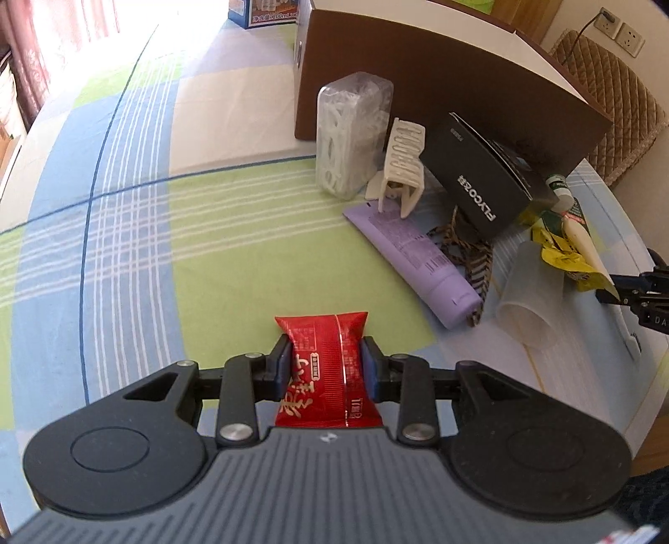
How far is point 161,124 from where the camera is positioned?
250mm

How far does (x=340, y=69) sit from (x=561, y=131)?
0.242 meters

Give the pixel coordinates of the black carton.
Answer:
(481, 184)

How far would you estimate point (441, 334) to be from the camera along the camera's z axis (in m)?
0.192

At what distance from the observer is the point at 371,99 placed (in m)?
0.181

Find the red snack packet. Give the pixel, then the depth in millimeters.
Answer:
[324,368], 139 millimeters

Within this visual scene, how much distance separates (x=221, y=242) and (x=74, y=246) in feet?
0.404

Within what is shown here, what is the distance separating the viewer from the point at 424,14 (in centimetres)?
32.7

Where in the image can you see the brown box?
(439,88)

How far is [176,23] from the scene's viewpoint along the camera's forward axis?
388 millimetres

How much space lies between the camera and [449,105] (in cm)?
22.7

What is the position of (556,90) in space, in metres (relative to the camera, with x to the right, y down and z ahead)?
(0.211, -0.164, 0.195)

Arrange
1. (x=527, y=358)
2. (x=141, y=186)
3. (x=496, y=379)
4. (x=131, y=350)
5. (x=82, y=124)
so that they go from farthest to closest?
(x=82, y=124), (x=141, y=186), (x=527, y=358), (x=131, y=350), (x=496, y=379)

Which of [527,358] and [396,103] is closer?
[527,358]

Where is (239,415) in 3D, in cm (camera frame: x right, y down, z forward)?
(-2.1, 3.6, 6.7)

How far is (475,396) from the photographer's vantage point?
7.3cm

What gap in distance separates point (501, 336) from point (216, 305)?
196 millimetres

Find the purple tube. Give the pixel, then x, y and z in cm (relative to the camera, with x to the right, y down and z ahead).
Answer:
(414, 255), at (5.4, -0.7, 19.2)

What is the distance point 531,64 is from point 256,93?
40.3 centimetres

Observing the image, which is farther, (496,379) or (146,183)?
(146,183)

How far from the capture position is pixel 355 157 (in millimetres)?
209
